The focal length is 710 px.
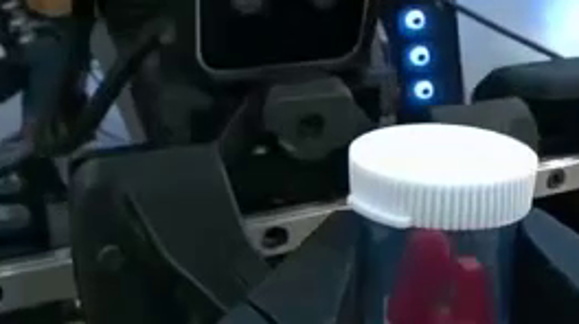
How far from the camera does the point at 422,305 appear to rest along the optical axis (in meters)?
0.092

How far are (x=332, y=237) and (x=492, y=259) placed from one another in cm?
2.1

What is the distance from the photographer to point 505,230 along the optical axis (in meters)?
0.090

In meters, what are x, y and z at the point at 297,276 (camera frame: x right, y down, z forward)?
(0.001, 0.013, 0.083)

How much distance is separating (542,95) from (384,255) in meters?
0.109

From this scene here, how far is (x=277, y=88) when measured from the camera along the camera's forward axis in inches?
6.92

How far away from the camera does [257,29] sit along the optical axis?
0.170 m

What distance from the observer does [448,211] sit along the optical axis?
8.8cm

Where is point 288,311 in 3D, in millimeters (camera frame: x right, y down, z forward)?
(0, 15, 74)

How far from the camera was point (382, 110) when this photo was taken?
18.8cm

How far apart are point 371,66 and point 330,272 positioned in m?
0.109

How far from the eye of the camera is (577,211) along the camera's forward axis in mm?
206

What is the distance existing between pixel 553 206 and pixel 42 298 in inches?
5.60

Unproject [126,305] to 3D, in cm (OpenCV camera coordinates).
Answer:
(-3.1, 2.8, 14.6)

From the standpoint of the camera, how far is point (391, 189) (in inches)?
3.57

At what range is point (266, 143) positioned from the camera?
175mm

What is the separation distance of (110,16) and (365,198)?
14.9 centimetres
